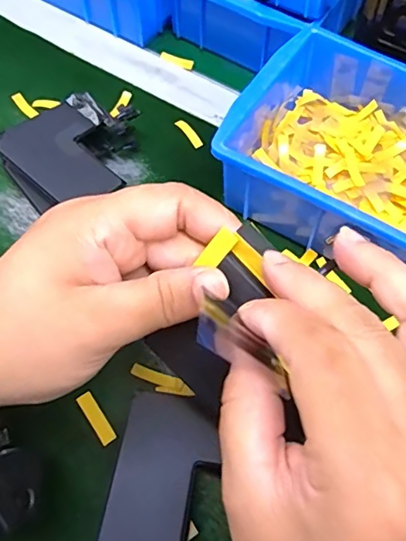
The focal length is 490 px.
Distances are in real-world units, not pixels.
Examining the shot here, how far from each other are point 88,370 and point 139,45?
0.320 m

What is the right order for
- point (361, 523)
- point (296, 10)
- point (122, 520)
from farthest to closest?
point (296, 10) > point (122, 520) > point (361, 523)

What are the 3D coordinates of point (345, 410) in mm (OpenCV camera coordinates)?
(36, 35, 120)

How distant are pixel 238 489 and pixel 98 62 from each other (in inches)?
14.05

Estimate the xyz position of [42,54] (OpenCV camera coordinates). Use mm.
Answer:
(-125, -171, 402)

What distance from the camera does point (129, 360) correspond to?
281 mm

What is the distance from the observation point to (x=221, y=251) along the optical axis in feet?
0.605

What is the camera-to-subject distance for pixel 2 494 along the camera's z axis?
20.0 cm

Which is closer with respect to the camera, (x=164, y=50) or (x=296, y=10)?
(x=296, y=10)

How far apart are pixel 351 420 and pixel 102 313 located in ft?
0.296

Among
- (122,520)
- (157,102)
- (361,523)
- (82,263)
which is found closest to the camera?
(361,523)

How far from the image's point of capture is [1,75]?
390 mm

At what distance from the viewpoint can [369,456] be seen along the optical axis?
116 mm

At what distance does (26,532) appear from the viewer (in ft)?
0.807

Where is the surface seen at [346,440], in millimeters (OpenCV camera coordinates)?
(35, 42, 119)

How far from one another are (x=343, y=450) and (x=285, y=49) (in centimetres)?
27.7

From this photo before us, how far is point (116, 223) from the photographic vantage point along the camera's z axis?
0.176m

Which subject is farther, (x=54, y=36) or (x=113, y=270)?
(x=54, y=36)

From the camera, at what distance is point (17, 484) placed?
0.205 meters

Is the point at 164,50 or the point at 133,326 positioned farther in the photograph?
the point at 164,50

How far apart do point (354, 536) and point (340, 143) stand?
0.253 meters

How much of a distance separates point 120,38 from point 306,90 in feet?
0.531

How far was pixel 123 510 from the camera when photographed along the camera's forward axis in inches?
8.99
